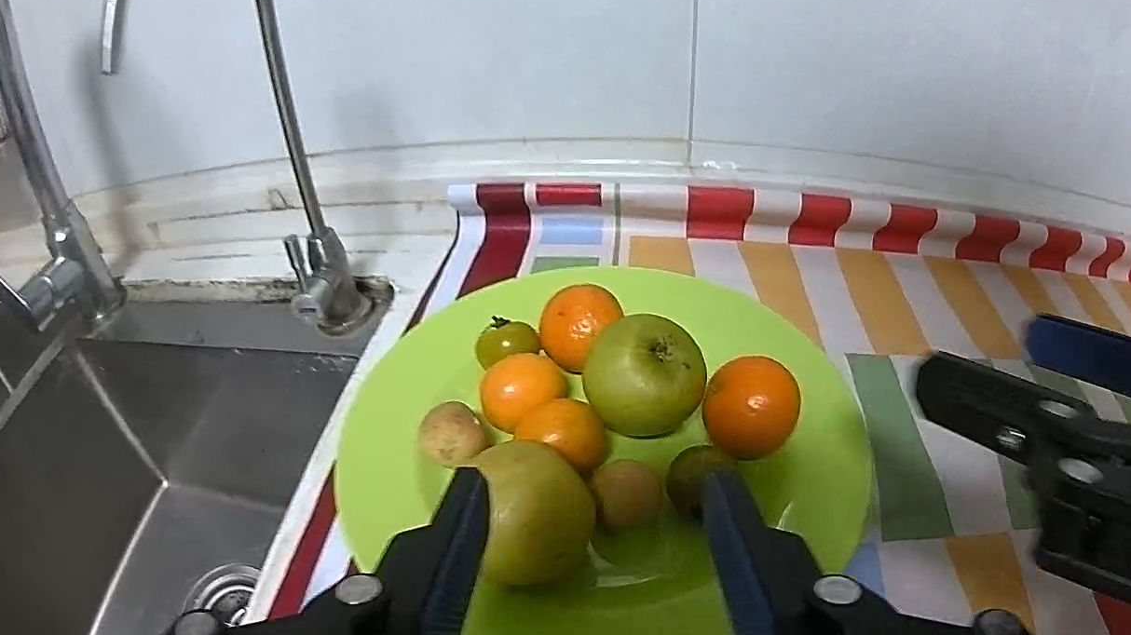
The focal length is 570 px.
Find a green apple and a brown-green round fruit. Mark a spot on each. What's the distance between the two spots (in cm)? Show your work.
Green apple: at (647, 370), depth ≈ 21.7 cm
Brown-green round fruit: at (538, 495), depth ≈ 17.2 cm
Offset across the image ≈ 5.2 cm
Depth offset = 21.7 − 17.2 = 4.5 cm
Straight-line distance = √(offset across the image² + depth offset²) = √(5.2² + 4.5²) = 6.9 cm
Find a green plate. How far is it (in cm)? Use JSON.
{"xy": [642, 617], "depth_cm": 17.5}
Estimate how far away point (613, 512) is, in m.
0.20
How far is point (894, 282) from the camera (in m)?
0.34
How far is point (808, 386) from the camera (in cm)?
24.7
